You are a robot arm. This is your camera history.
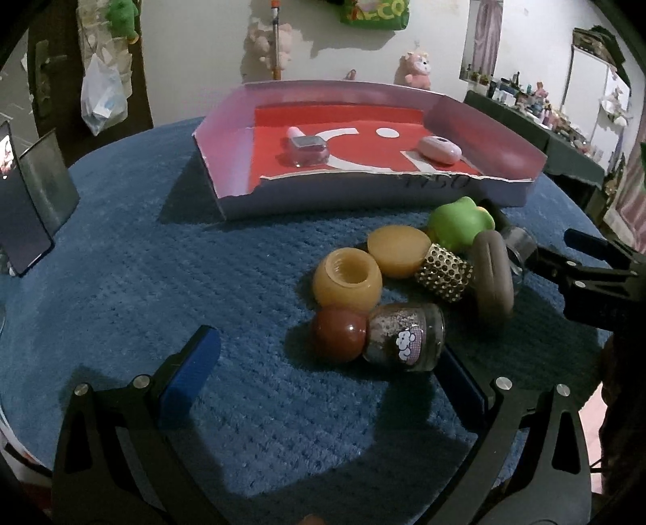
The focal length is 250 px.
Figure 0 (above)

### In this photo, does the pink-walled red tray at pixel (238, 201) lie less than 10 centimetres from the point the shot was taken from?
no

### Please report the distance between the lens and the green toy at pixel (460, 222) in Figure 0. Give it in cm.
13.2 centimetres

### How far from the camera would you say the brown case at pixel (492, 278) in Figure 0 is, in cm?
9.5 centimetres

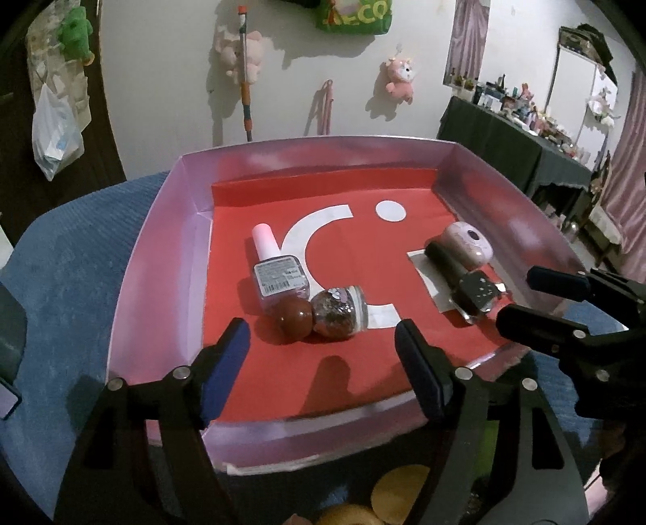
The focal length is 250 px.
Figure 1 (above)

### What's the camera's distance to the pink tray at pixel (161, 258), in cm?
13.5 centimetres

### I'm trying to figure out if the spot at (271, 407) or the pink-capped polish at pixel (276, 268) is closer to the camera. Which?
the spot at (271, 407)

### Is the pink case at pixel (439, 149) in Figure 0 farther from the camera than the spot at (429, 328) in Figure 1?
yes

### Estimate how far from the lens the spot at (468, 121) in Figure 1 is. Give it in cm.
104.0 centimetres

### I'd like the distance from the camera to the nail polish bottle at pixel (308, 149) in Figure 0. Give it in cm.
21.4 centimetres

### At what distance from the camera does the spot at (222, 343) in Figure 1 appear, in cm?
9.0 centimetres

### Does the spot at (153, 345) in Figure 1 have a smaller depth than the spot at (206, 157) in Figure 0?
yes

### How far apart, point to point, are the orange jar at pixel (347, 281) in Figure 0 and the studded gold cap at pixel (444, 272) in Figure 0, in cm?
5.1 centimetres

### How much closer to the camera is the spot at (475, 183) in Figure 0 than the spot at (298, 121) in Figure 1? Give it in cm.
91.0 centimetres

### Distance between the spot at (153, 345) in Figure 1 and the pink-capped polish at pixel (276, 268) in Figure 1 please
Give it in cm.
9.4 centimetres

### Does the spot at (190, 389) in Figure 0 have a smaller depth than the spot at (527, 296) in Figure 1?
yes

